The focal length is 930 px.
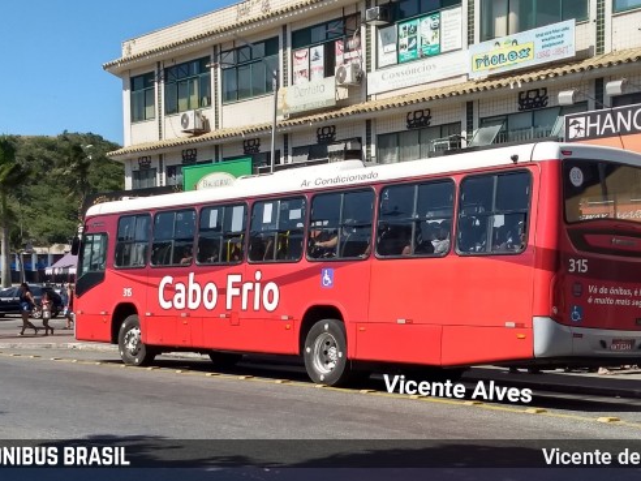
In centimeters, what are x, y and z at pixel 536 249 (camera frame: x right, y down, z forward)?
(266, 11, 1146)

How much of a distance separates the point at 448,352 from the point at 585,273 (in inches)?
86.3

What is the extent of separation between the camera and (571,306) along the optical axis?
11473 mm

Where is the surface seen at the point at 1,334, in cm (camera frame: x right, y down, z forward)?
(-1123, 331, 3333)

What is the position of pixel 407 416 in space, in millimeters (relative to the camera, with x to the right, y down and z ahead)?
(1060, 2152, 11410)

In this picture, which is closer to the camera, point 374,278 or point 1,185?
point 374,278

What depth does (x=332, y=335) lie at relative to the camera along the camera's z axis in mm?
14649

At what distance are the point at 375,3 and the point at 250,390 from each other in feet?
54.9

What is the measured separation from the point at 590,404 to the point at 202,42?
24576 mm

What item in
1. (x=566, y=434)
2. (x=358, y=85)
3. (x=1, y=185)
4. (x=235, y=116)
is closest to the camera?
(x=566, y=434)

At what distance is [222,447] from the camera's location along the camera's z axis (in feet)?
30.2

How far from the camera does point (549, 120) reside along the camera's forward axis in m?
22.7

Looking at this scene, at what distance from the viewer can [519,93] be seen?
76.7ft

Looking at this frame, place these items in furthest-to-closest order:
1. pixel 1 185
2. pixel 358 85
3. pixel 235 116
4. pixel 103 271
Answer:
pixel 1 185, pixel 235 116, pixel 358 85, pixel 103 271

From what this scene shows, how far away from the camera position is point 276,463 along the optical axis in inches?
332

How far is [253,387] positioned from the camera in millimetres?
14829

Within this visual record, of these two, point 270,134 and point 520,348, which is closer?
point 520,348

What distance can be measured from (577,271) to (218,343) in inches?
298

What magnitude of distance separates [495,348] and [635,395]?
11.3 feet

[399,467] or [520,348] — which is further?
[520,348]

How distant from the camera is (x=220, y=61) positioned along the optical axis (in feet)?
111

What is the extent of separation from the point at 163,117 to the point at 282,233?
22.9 m

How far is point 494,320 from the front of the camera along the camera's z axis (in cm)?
1196
